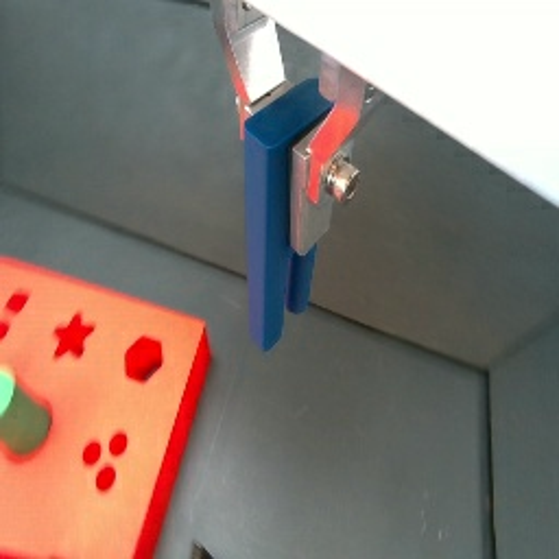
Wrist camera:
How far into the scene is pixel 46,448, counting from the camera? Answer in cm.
26.6 cm
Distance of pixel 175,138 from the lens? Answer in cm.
39.5 cm
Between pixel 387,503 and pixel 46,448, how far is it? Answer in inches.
11.3 in
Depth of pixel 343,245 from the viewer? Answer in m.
0.368 m
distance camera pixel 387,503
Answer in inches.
11.8 in
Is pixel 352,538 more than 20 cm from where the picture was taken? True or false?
true
